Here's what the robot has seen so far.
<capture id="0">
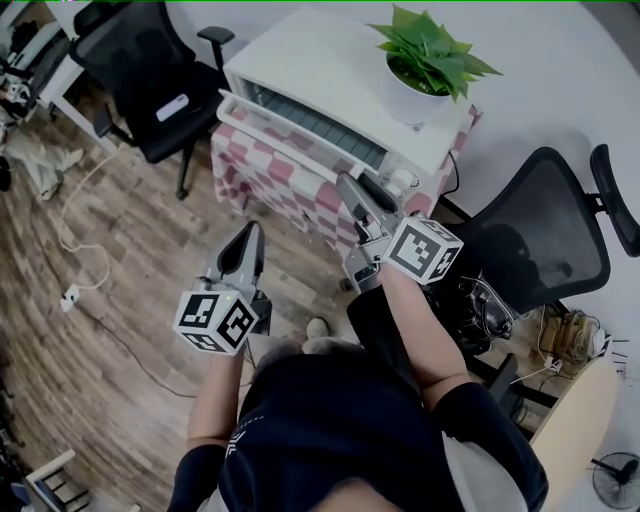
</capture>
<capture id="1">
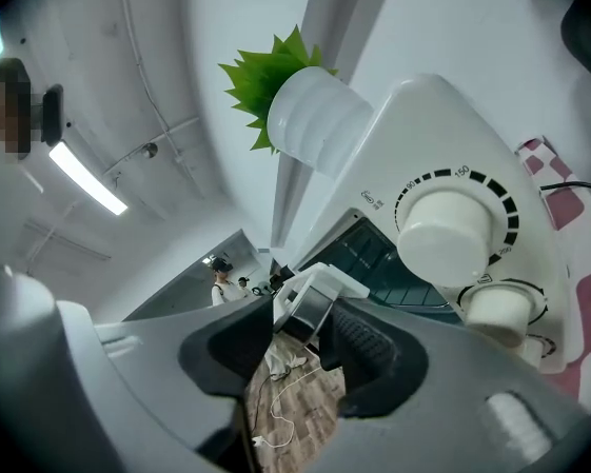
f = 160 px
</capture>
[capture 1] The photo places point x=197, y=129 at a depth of 1.69 meters.
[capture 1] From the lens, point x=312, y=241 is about 0.17 meters away.
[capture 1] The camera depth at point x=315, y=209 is 1.25 meters.
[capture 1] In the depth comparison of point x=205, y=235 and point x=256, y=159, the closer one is point x=256, y=159.
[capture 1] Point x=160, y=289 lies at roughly 2.32 meters from the camera.
